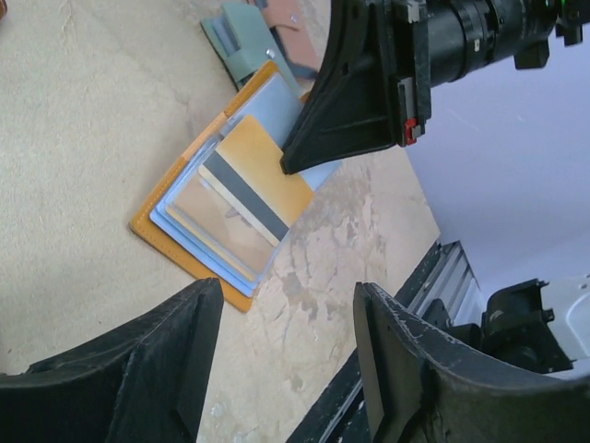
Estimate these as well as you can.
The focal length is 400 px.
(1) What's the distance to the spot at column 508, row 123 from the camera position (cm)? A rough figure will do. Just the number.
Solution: 60
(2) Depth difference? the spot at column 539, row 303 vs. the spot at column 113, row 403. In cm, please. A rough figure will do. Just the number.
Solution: 31
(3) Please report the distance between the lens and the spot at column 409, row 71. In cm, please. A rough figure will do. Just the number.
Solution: 25
